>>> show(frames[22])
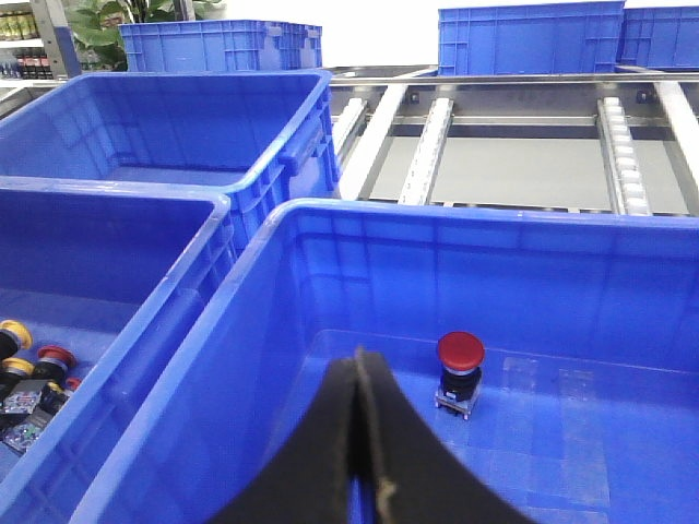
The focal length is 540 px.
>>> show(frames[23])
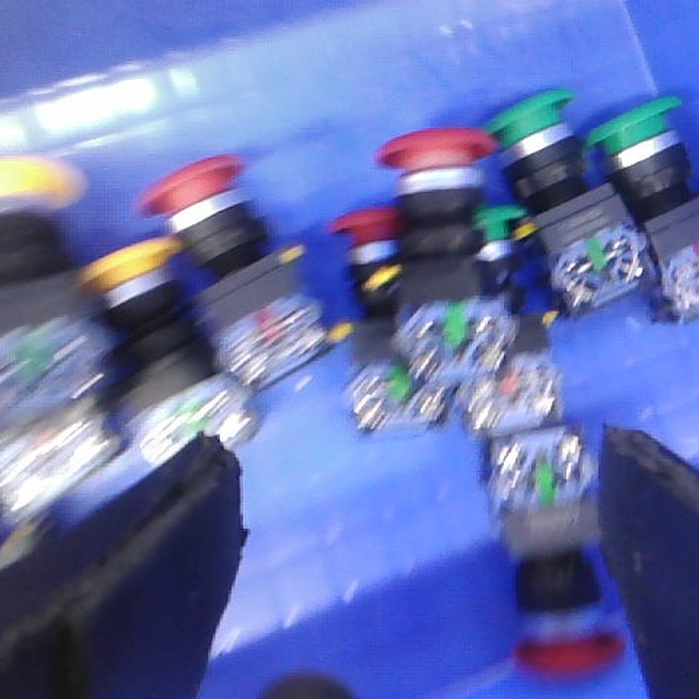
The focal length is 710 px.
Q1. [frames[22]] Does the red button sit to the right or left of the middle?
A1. right

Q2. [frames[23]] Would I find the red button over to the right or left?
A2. left

